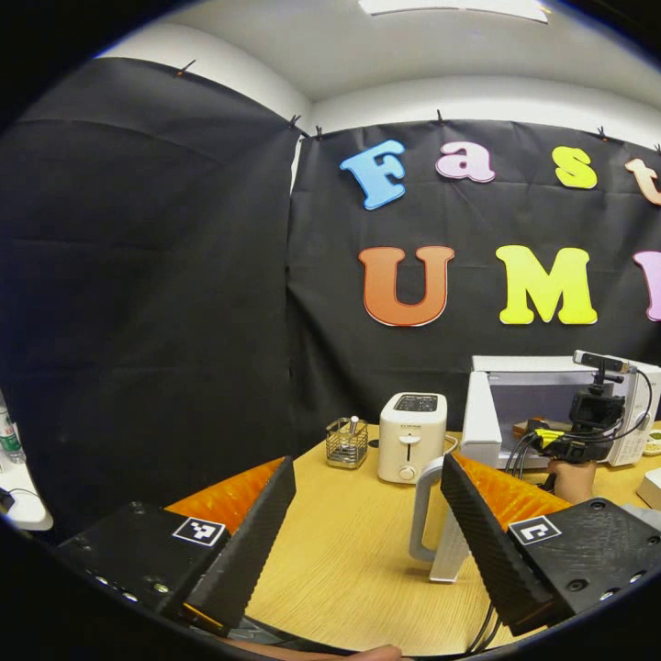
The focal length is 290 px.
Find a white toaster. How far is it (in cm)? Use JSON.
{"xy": [412, 420], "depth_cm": 47.0}
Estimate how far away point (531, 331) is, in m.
0.82
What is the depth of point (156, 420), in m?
0.56
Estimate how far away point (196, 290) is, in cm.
67.7
